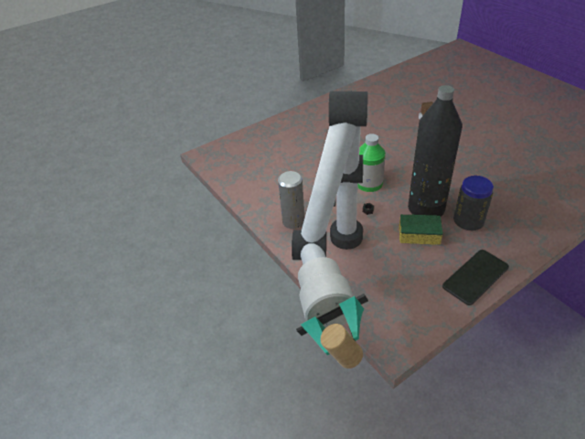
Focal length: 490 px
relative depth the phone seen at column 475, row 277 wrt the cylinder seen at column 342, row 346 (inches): 11.7
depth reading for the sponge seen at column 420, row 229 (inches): 41.6
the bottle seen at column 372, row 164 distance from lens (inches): 45.3
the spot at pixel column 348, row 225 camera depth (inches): 41.1
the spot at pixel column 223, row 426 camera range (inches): 66.3
